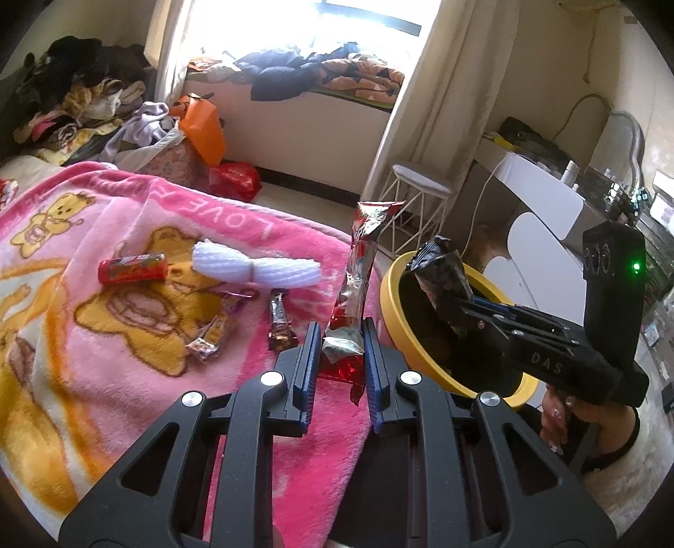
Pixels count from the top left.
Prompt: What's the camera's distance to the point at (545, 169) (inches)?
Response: roughly 30.5 in

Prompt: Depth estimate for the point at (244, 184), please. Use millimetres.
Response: roughly 1347 mm

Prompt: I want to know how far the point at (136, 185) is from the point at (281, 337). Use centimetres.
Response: roughly 42.3 cm

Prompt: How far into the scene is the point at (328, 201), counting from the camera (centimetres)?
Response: roughly 161.1 cm

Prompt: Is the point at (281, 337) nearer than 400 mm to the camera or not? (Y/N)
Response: Y

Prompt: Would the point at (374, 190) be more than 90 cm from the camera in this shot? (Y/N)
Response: Y

